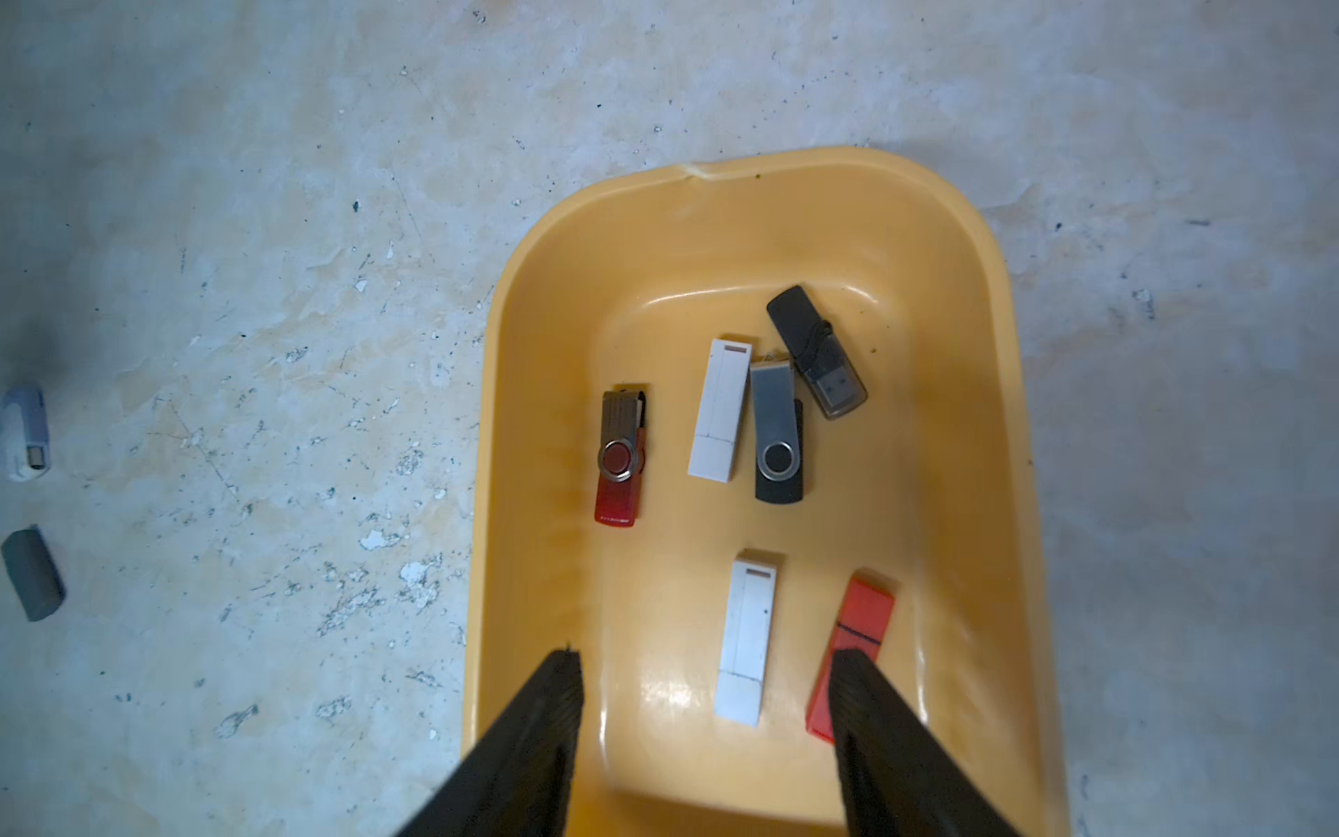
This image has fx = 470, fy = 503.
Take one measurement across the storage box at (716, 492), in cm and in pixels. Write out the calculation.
Real size ~ 16.2 cm
Edges: (475, 492), (1035, 492)
Size in pixels = 1035 - 475 = 560 px
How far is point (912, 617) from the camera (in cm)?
17.8
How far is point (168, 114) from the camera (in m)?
0.315
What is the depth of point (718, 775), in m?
0.186
